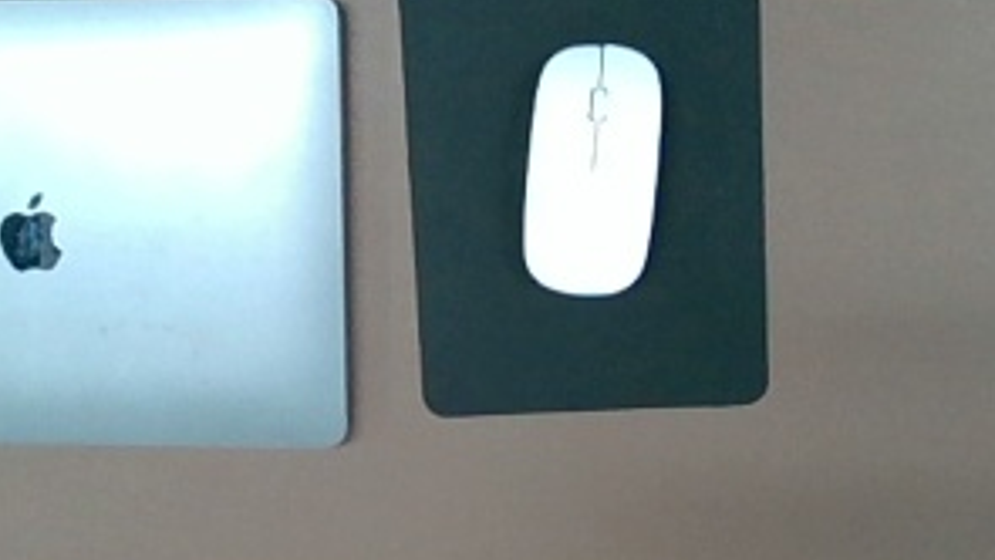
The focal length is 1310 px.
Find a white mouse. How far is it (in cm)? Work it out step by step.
Pixel: (598, 99)
Edge pixels: (580, 296), (605, 44)
Span in pixels = √((605 - 580)² + (296 - 44)²) = 253 px
Real span ≈ 11.4 cm
Distance from the camera = focal length × real span / span in pixels = 1310 × 11.4 / 253 = 59.0 cm
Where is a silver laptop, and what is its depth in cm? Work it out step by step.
Pixel: (28, 220)
Edge pixels: (23, 2), (32, 444)
Span in pixels = √((32 - 23)² + (444 - 2)²) = 442 px
Real span ≈ 21.1 cm
Distance from the camera = focal length × real span / span in pixels = 1310 × 21.1 / 442 = 62.5 cm
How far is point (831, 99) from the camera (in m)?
0.60
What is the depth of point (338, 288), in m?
0.62
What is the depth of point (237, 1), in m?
0.60
